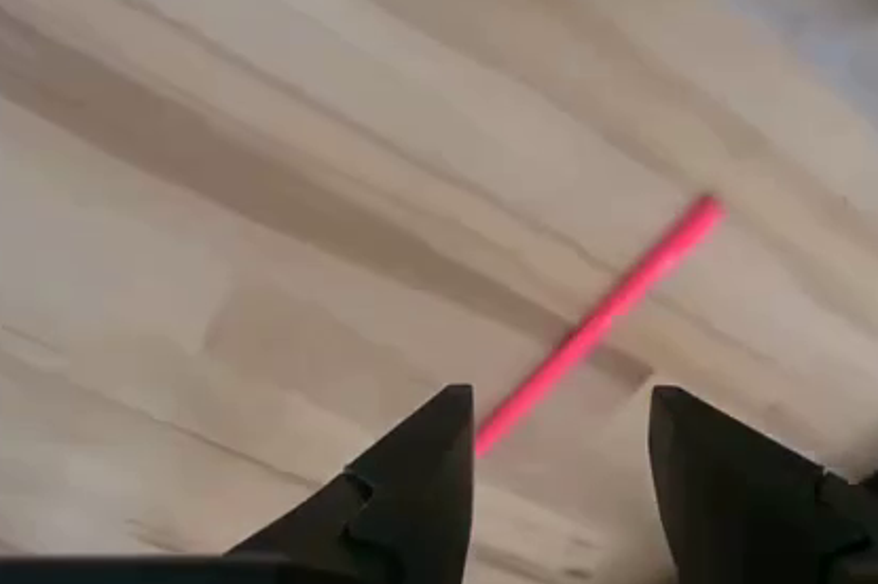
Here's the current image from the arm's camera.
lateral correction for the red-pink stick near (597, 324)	right by 2.3 centimetres
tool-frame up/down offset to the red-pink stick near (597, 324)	down by 4.2 centimetres
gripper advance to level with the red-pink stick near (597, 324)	13.3 centimetres
